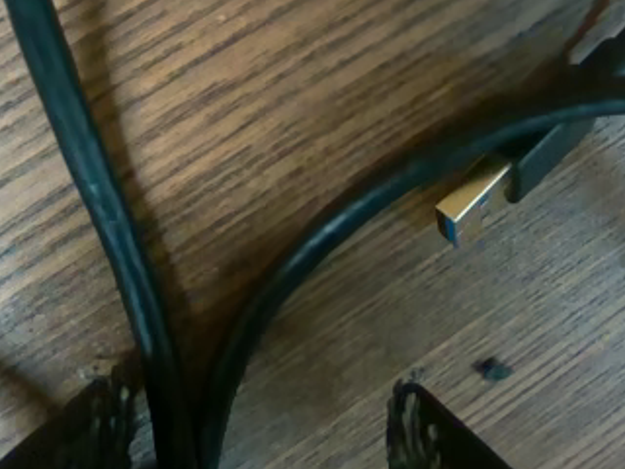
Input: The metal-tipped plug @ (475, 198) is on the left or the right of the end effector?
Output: Right, no doubt.
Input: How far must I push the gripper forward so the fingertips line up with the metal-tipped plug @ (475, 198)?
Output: Around 0.020 m forward.
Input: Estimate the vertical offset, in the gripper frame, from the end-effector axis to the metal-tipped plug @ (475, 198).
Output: You'd move 0.026 m up.
